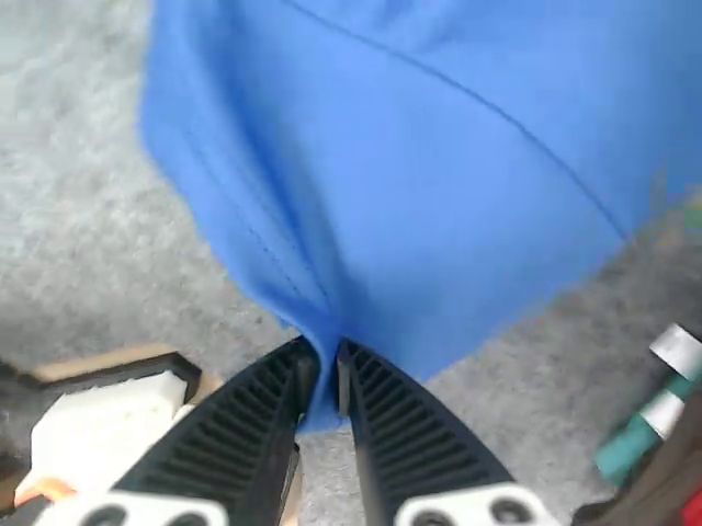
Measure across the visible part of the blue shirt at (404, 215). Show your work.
Actual size ~ 15.7 cm
Endpoints: (193, 215), (653, 215)
Apparent size = 653 - 193 = 460 px
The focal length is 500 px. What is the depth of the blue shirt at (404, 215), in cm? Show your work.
Depth = focal length * actual size / apparent size = 500 * 15.7 / 460 = 17.1 cm
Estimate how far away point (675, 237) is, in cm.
17.8
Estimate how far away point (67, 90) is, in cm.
15.6
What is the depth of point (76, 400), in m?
0.195
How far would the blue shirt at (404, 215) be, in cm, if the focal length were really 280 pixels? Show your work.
Depth = focal length * actual size / apparent size = 280 * 15.7 / 460 = 9.6 cm
